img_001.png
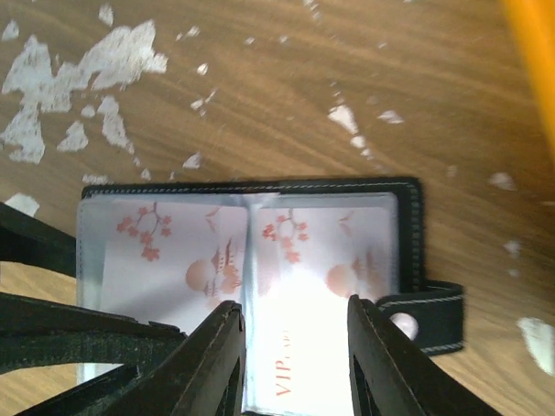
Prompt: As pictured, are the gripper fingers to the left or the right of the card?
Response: Right

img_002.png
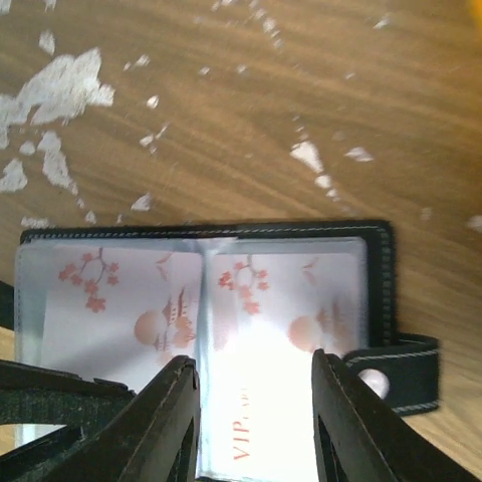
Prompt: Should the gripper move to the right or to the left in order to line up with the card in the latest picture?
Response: Left

